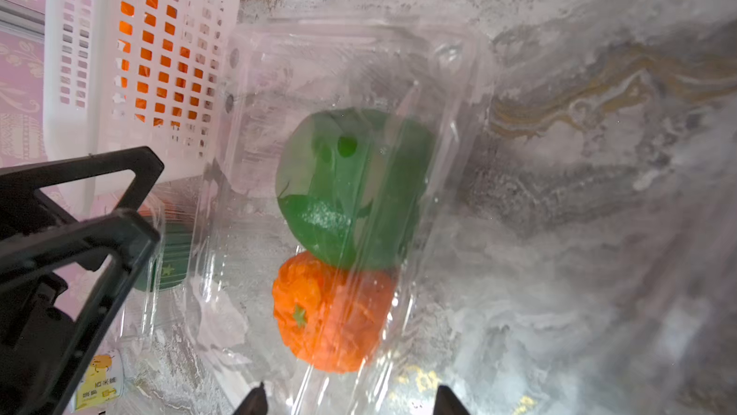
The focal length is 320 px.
[request] Going from the top of the image toward the bottom, which do you get to later: the lumpy bright orange fruit at (331, 305) or the green fruit at (356, 154)?
[reply] the lumpy bright orange fruit
[request] Bucketing x into two bins where bin 0 is the left half, which does the part of the white basket at (130, 74) fall in, column 1 or column 0?
[reply] column 0
[request] Suppose the robot wants the white basket at (130, 74) to leave its view as fast as possible. Should it rotate the camera right or left?
[reply] right
